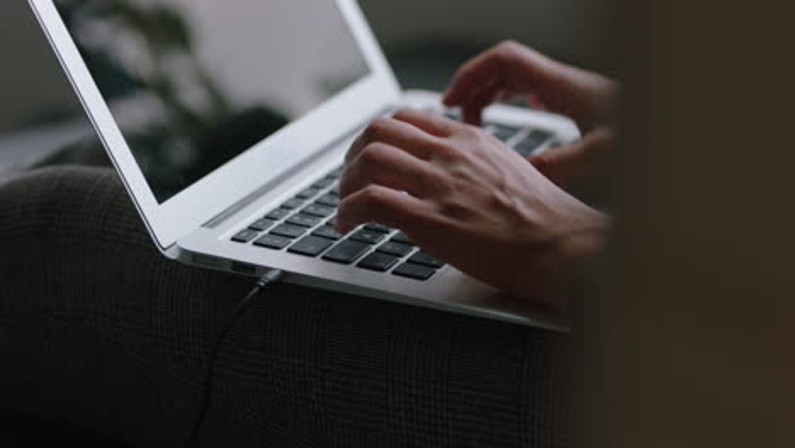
- Please compare the laptop hinge and the black keyboard key at pixel 347,252 and say which is nearer to the camera. Format: JSON
- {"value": "black keyboard key"}
- Length of the black keyboard key at pixel 347,252 (longest side)? (Unit: mm) No need to be exact. Format: JSON
- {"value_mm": 27}
- Estimate the camera's range to the laptop keyboard. (Unit: mm) No need to be exact. Format: JSON
- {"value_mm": 838}
